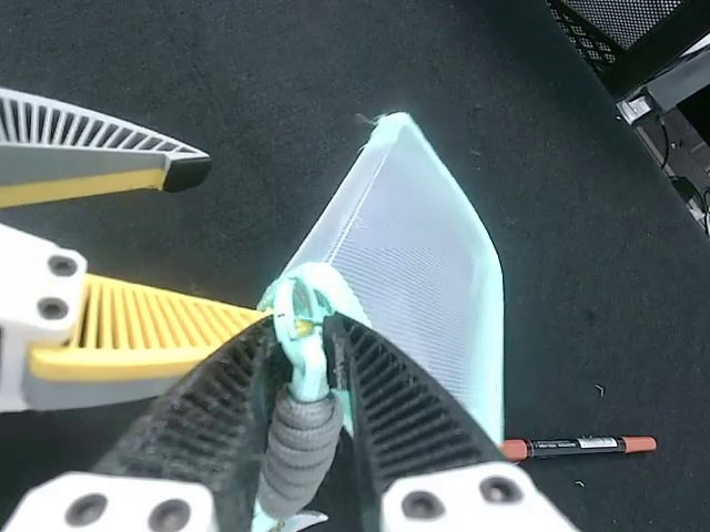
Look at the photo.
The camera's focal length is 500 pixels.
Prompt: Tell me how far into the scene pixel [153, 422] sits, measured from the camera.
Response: approximately 90mm

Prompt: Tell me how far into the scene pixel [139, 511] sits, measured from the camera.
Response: approximately 72mm

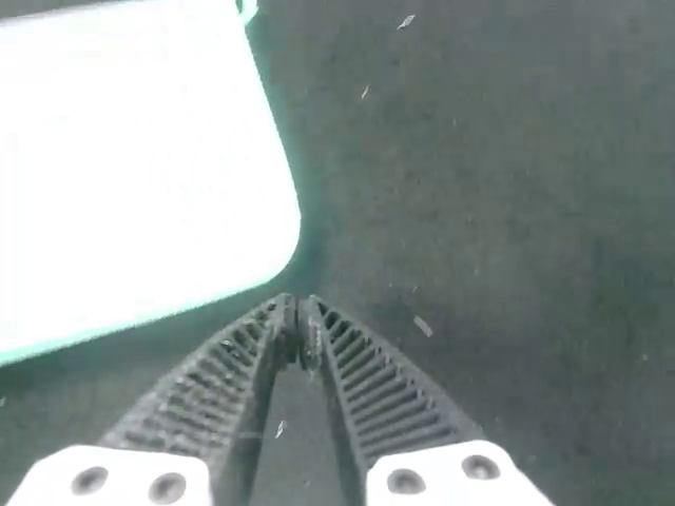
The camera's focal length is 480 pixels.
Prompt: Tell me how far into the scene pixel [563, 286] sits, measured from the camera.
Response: approximately 186mm

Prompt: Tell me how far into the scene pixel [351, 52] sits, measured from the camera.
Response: approximately 216mm

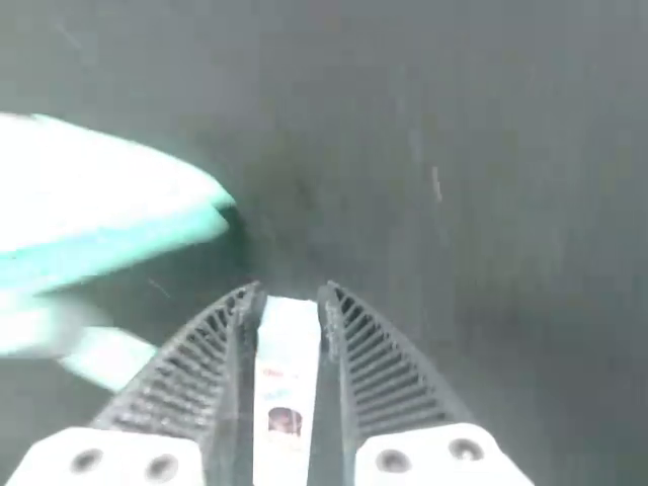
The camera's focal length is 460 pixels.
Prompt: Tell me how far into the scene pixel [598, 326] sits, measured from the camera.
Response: approximately 278mm

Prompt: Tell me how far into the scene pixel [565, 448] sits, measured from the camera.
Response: approximately 261mm

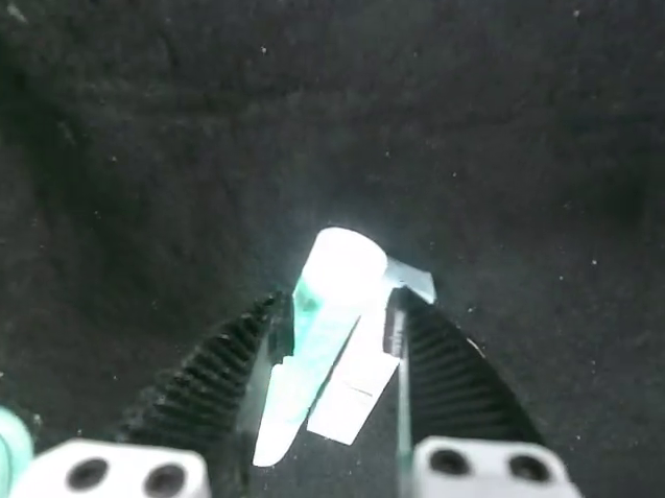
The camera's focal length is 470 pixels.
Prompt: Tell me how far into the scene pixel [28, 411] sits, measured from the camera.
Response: approximately 174mm

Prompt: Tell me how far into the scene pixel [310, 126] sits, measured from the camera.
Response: approximately 118mm

